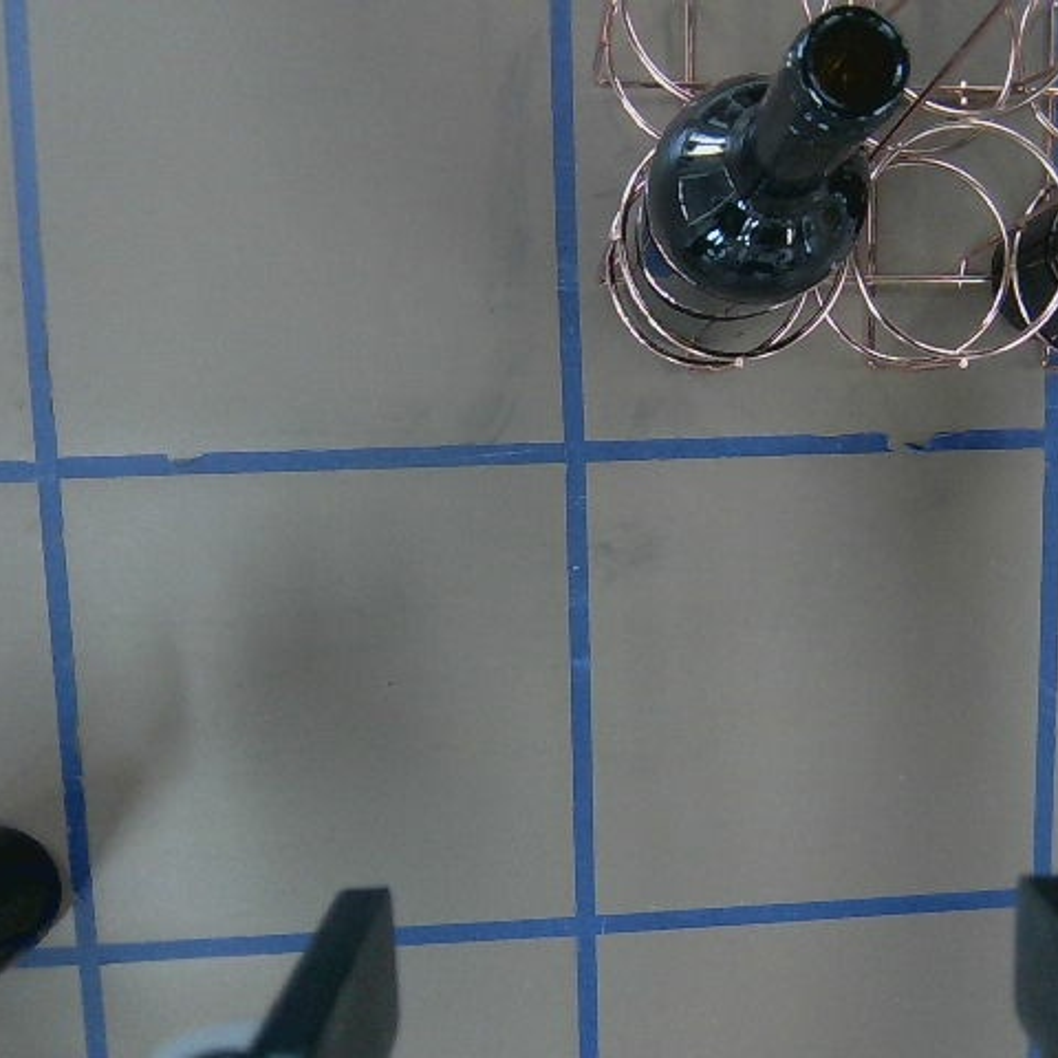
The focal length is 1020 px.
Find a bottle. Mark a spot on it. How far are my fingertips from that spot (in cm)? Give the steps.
Where the fingertips would meet: pixel (699, 905), depth: about 16.0 cm
Bottle: pixel (757, 181), depth: about 28.9 cm
Forward = object depth - fingertip depth = 28.9 - 16.0 = 12.9 cm
Right of the fingertips: about 2.5 cm
Down from the fingertips: about -15.7 cm
Straight-line distance = sqrt(forward^2 + right^2 + down^2) = sqrt(12.9^2 + 2.5^2 + (-15.7)^2) = 20.5 cm
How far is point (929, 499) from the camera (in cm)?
50.1
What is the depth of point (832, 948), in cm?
52.3
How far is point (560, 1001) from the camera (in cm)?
51.6
